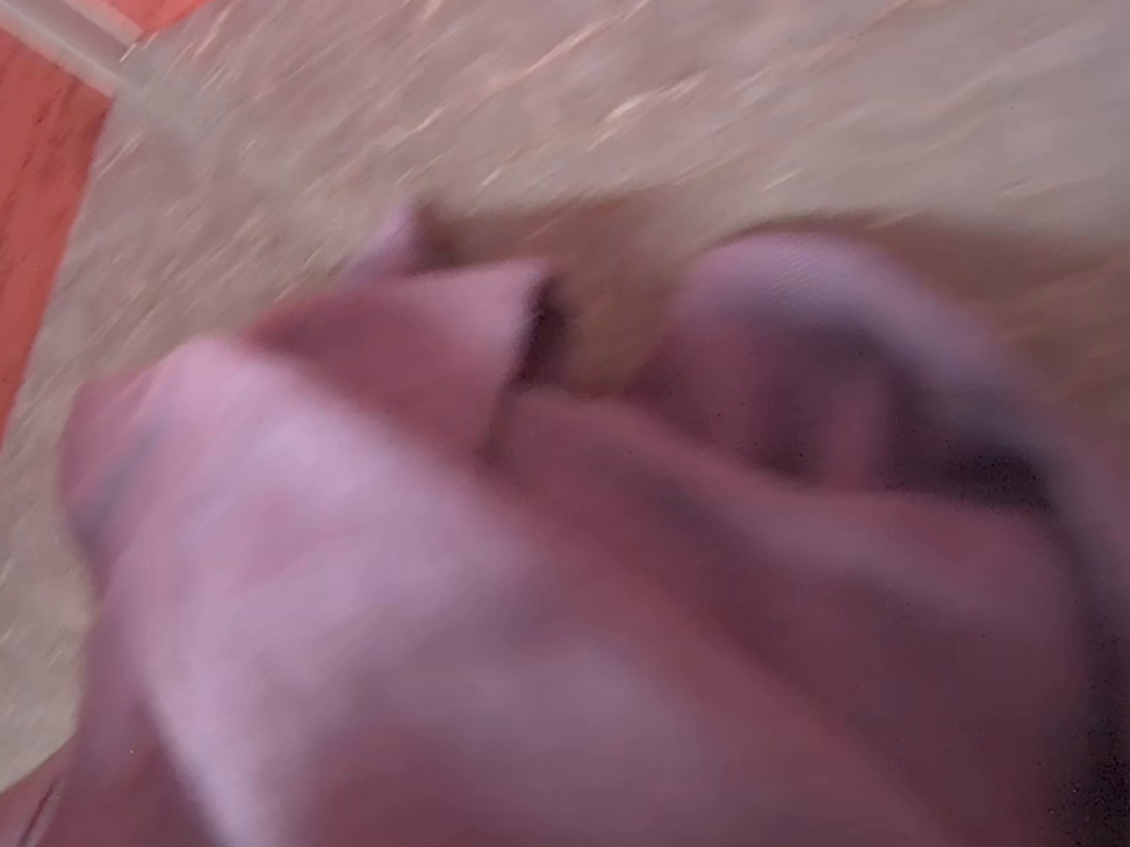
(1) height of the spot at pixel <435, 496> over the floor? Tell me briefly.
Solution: Its height is 90 millimetres.
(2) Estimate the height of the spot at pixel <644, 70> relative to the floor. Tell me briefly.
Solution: Its height is 0 millimetres.
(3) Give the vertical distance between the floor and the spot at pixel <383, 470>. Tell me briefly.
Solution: It's 94 millimetres up.
